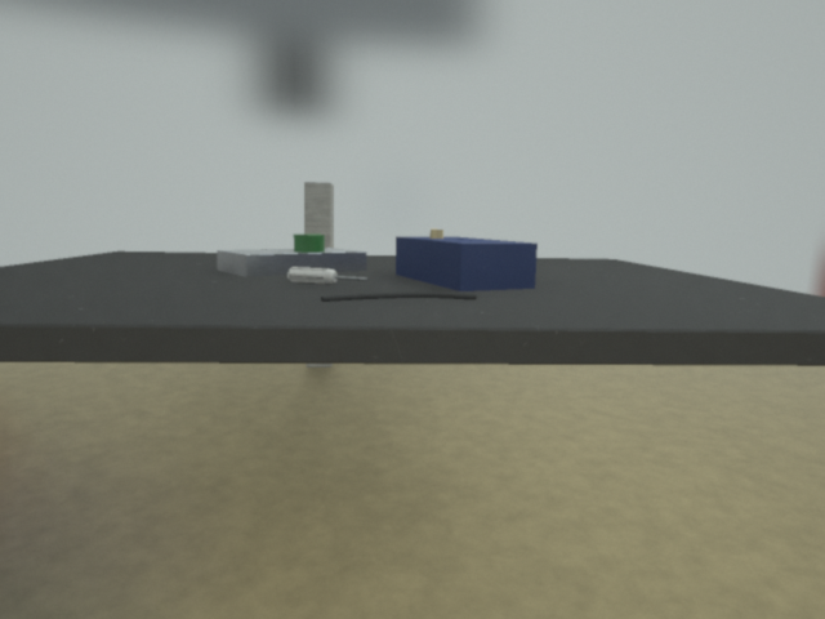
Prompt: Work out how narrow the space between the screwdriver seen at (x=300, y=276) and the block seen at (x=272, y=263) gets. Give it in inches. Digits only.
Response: 3.3

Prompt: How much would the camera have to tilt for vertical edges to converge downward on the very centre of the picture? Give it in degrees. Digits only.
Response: 81

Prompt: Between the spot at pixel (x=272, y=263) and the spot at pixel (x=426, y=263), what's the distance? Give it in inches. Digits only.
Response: 8.6

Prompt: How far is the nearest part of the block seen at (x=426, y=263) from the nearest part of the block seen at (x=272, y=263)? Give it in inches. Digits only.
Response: 2.8

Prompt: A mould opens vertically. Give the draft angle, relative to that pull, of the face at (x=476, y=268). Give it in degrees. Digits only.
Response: 0

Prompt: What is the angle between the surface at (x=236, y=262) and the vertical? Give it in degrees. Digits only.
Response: 0

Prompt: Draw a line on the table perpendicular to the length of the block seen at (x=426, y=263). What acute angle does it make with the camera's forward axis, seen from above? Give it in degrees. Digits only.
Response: 66

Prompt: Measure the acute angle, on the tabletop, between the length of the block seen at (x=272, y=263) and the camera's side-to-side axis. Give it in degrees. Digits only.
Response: 39

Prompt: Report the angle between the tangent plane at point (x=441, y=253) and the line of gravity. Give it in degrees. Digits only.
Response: 0

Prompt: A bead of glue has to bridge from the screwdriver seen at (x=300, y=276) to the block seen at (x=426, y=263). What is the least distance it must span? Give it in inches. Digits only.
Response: 3.6

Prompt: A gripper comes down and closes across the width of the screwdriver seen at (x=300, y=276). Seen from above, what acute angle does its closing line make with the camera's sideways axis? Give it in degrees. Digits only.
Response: 71

